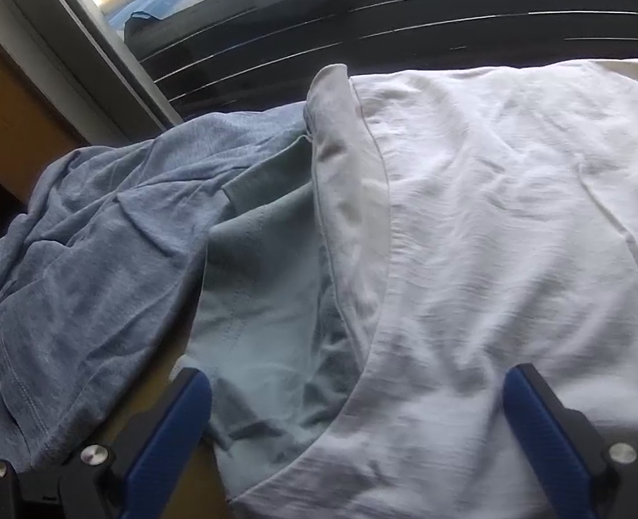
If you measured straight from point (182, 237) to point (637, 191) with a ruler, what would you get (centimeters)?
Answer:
My estimate is 20.6 centimeters.
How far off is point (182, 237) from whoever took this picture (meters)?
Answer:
Somewhere near 0.190 meters.
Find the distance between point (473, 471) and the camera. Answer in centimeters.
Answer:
Looks like 9.8 centimeters.
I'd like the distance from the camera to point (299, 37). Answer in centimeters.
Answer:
47.8 centimeters.
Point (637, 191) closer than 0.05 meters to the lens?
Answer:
nope
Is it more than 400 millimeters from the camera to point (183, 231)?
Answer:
nope
